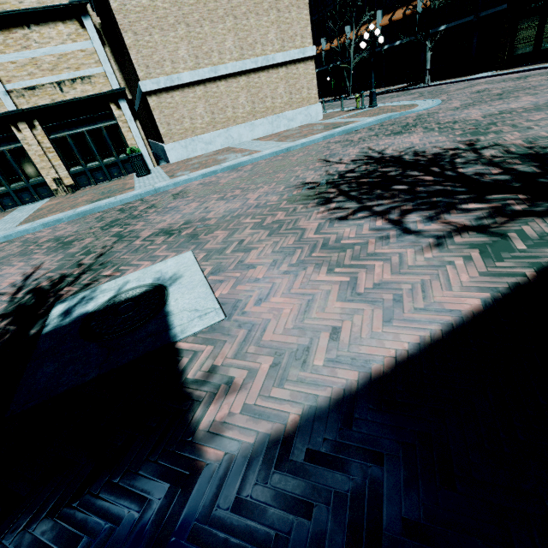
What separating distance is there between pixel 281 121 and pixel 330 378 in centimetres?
1653

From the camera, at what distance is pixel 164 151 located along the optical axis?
1426 centimetres

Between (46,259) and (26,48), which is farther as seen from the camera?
(26,48)

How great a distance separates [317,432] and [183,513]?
34.2 inches

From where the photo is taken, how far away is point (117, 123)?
1270cm

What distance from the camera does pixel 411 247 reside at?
10.7 ft

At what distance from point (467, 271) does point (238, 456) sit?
2.62 metres

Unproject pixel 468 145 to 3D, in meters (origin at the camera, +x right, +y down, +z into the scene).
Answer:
(4.37, -2.87, 6.14)

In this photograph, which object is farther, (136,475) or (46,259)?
(46,259)

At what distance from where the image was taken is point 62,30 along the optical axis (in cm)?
1071

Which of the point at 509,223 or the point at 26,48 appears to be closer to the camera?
the point at 509,223

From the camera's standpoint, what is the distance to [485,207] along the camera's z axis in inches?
144

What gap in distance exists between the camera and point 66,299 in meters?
4.00

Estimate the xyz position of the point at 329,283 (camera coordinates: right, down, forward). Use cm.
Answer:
(60, 11, 299)

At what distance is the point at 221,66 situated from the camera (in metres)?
13.3

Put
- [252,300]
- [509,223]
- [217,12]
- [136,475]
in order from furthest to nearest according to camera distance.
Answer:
[217,12]
[509,223]
[252,300]
[136,475]

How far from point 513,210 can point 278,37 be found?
1558 centimetres

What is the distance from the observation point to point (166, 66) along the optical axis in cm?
1252

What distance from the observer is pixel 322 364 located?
7.04 ft

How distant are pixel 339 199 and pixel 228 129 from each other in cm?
1203

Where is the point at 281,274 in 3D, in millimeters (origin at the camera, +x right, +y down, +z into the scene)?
(89, 5, 3355)

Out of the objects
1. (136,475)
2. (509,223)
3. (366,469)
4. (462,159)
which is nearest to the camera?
(366,469)

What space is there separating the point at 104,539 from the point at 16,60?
1598 centimetres
